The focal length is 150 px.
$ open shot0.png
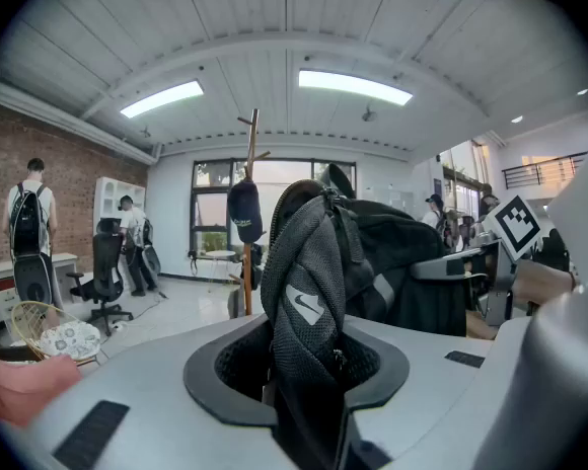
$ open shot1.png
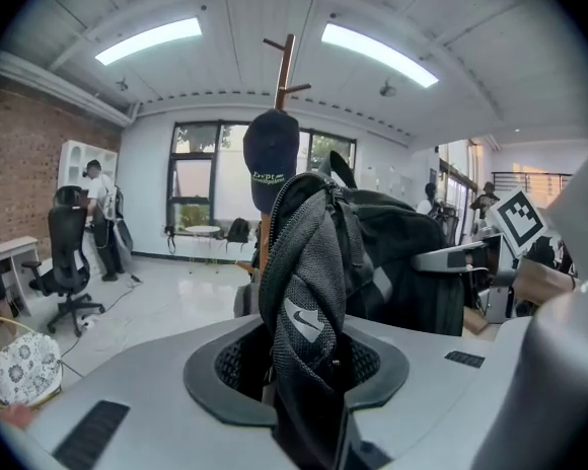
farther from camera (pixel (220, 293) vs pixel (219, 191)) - pixel (219, 191)
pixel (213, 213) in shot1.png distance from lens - 2.51 meters
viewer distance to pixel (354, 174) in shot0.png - 3.00 meters
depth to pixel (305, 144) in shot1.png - 2.60 meters
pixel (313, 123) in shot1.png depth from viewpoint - 2.43 meters
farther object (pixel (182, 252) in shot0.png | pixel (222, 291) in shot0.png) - pixel (182, 252) in shot0.png
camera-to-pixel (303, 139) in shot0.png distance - 2.61 meters
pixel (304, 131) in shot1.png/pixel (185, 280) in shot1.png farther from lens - pixel (304, 131) in shot1.png
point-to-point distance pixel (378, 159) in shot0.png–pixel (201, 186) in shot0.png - 3.81 meters
